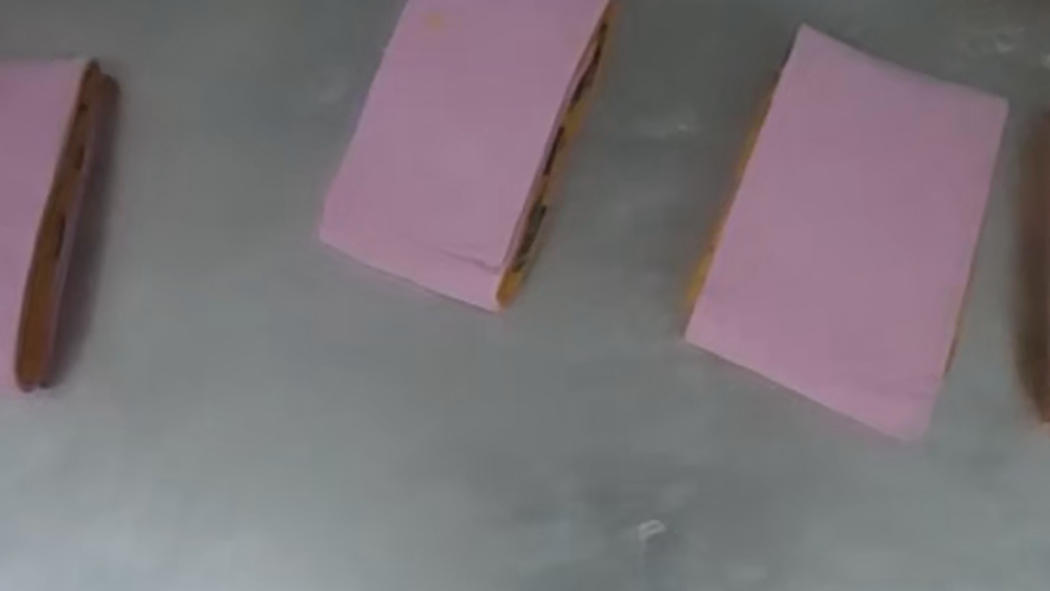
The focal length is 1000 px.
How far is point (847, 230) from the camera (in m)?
0.268
